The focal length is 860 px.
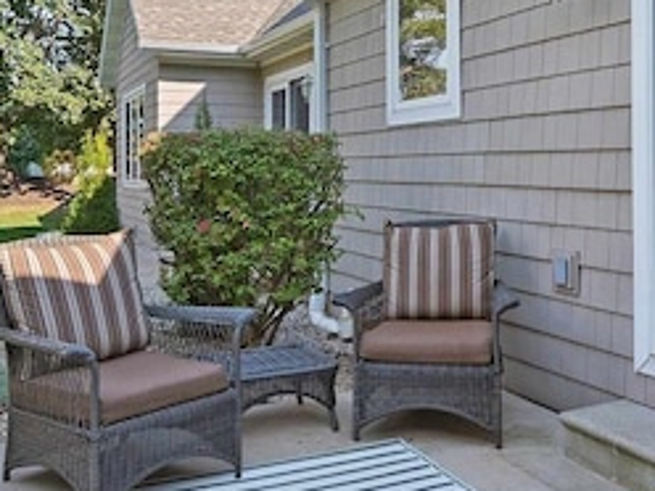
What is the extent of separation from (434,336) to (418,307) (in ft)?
1.38

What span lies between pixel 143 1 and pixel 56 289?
359 inches

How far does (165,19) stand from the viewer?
38.1 ft

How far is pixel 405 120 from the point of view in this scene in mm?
6278

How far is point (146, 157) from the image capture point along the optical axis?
597 cm

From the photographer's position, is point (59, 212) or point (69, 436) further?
point (59, 212)

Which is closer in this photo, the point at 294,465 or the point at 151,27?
the point at 294,465

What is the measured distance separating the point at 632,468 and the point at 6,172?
82.4 feet

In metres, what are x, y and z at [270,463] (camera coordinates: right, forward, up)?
(-0.26, 4.16, -1.02)

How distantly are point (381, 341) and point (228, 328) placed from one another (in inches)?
31.4

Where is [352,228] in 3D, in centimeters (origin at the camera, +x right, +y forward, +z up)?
(23, 739, 16)

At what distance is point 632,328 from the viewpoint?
4.07 m

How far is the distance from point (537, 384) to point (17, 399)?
2754 mm

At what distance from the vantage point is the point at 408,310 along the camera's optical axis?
4722 mm

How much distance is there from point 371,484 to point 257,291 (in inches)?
84.4

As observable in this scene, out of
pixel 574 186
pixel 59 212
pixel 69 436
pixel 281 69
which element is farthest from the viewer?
pixel 59 212

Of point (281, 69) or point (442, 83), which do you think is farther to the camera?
point (281, 69)

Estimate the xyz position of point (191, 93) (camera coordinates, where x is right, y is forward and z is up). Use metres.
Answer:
(-1.79, 11.53, 2.04)

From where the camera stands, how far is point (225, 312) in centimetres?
408

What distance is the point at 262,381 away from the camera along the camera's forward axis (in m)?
4.59

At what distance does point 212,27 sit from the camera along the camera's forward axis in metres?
11.6

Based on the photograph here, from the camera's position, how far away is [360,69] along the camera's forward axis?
7.03 metres

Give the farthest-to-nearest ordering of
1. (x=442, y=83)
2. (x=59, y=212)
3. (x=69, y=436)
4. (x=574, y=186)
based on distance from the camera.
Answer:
(x=59, y=212), (x=442, y=83), (x=574, y=186), (x=69, y=436)
